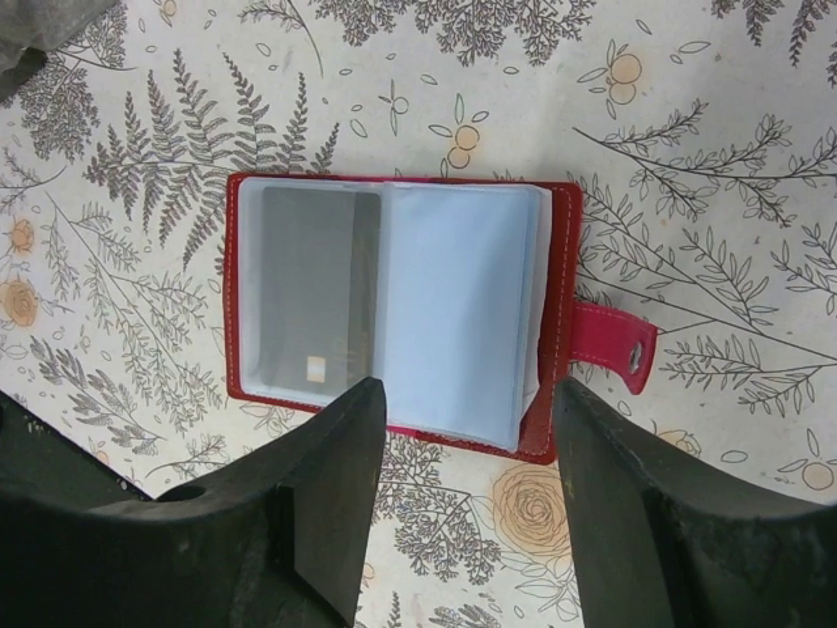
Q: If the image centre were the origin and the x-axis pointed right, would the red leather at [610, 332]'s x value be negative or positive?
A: positive
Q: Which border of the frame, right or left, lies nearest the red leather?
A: right
